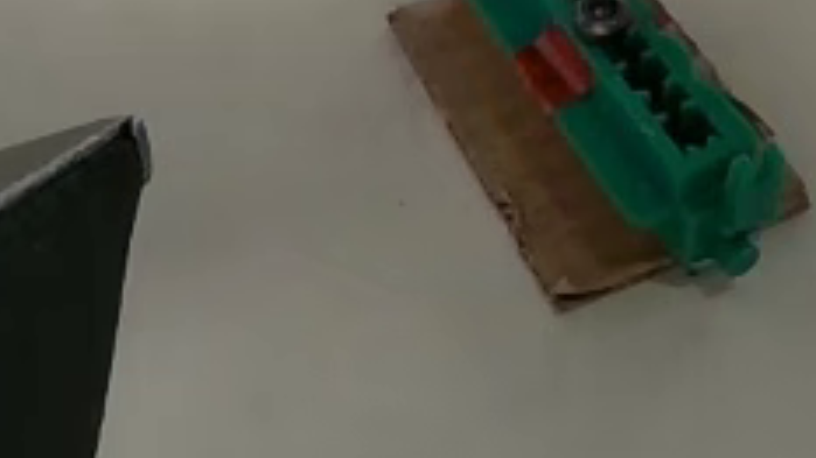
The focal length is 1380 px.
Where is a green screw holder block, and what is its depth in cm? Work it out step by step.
Pixel: (646, 117)
Edge pixels: (553, 116), (666, 22)
Apparent size = sqrt((666 - 553)^2 + (116 - 22)^2) = 147 px
True size: about 1.4 cm
Depth = focal length * true size / apparent size = 1380 * 1.4 / 147 = 13.1 cm
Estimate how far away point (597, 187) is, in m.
0.132
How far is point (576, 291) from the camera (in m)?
0.125
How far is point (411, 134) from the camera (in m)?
0.141
